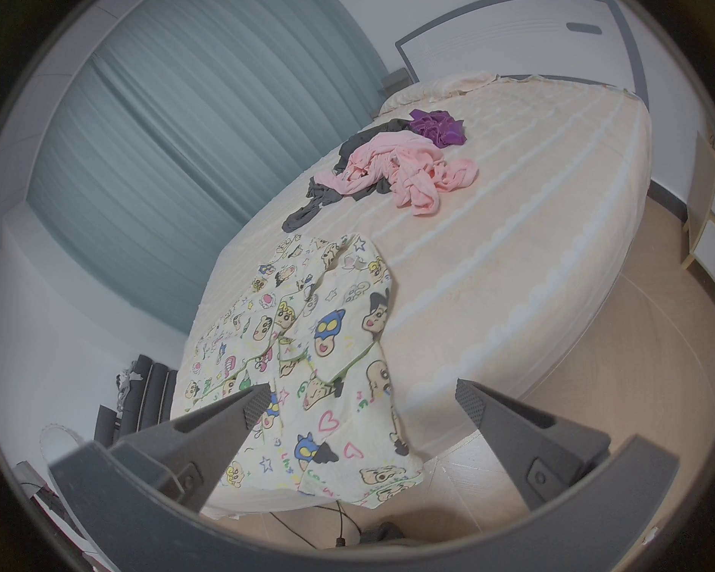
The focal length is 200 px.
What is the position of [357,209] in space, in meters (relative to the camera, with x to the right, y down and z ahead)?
(0.000, -0.168, 0.415)

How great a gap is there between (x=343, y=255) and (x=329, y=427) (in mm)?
241

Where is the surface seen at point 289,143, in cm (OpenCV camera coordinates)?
(-52.7, -110.9, 126.9)

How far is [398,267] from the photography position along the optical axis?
252 millimetres

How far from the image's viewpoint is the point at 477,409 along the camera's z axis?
0.071 m

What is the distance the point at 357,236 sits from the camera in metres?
0.312

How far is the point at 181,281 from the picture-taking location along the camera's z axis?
5.003ft

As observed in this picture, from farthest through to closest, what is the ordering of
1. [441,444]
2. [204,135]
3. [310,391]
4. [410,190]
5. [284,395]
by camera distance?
1. [204,135]
2. [410,190]
3. [284,395]
4. [310,391]
5. [441,444]

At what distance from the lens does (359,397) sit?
0.167 meters

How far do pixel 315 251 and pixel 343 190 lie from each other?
0.682 feet

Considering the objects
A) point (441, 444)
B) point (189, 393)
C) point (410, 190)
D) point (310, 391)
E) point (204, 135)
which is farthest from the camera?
point (204, 135)

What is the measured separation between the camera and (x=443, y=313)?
0.611 feet

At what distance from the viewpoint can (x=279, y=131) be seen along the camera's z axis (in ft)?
3.905

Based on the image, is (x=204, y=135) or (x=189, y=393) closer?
(x=189, y=393)

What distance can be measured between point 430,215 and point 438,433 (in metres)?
0.278

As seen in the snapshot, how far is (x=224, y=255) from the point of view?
1079 mm

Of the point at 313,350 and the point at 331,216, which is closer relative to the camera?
the point at 313,350

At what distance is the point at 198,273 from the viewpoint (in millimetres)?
1566

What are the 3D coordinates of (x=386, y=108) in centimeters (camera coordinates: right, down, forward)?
(19.4, -117.4, 102.1)

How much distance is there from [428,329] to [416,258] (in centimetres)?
9.9

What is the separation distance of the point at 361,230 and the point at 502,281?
0.249 metres

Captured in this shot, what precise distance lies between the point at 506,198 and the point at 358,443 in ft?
1.126

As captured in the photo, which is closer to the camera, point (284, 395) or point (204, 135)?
point (284, 395)
